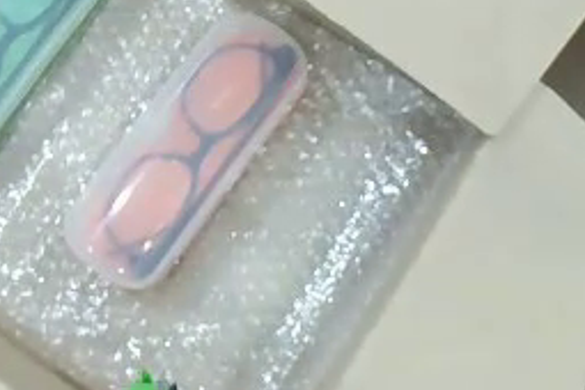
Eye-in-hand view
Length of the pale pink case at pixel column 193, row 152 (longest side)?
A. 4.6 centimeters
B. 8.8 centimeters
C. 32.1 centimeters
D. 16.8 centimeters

D

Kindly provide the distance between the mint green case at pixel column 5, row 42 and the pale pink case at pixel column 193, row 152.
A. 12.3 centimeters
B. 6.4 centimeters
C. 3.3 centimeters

A

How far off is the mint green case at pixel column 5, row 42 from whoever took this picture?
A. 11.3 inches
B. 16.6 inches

B

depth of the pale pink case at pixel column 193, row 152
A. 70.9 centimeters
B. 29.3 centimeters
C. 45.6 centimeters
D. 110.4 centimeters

C

